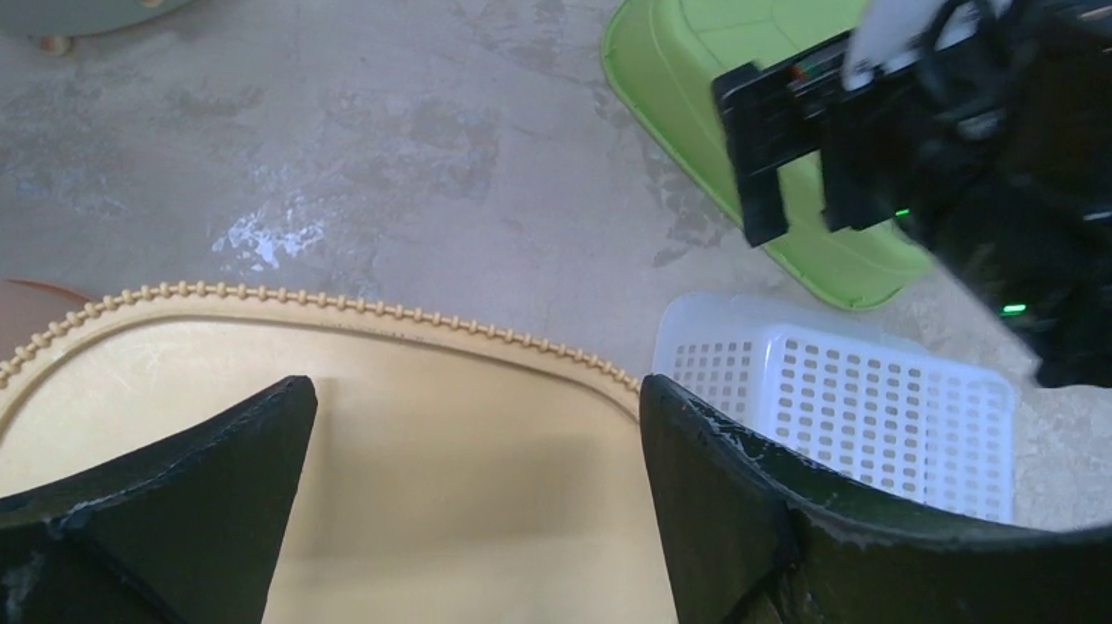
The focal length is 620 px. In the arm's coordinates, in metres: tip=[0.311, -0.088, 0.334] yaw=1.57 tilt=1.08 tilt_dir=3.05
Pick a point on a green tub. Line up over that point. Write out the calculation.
Green tub: at (737, 5)
Going straight down, the gripper lands at: (470, 391)
Gap right in the picture ≈ 0.227 m
Gap up in the picture ≈ 0.311 m
Picture right, in the arm's axes = (cos(yaw), sin(yaw)) = (cos(1.57), sin(1.57)) = (0.001, 1.000)
Picture up, in the arm's axes = (-sin(yaw), cos(yaw)) = (-1.000, 0.001)
Move = gap right × picture right + gap up × picture up = 0.227 × (0.001, 1.000) + 0.311 × (-1.000, 0.001) = (-0.311, 0.227) m
Target = tip + move = (0.311, -0.088) + (-0.311, 0.227) = (0.000, 0.139) m
Length of the move = √((-0.311)² + 0.227²) = 0.385 m
Already lined up (within 0.02 m)? 0.385 ≥ 0.02, so no
